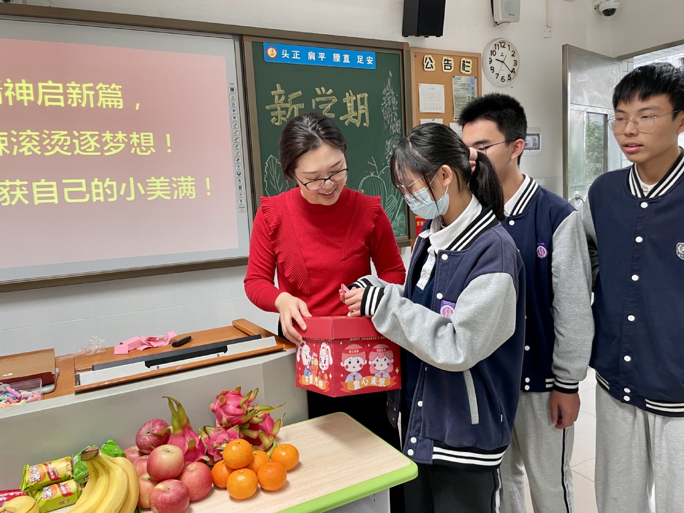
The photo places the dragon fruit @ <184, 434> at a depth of 1.4m.
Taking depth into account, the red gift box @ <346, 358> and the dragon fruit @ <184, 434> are 0.4m apart.
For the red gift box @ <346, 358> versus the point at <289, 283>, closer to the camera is the red gift box @ <346, 358>.
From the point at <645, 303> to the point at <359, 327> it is 0.8m.
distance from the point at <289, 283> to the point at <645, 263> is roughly 0.9m
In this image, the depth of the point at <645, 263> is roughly 1.7m.
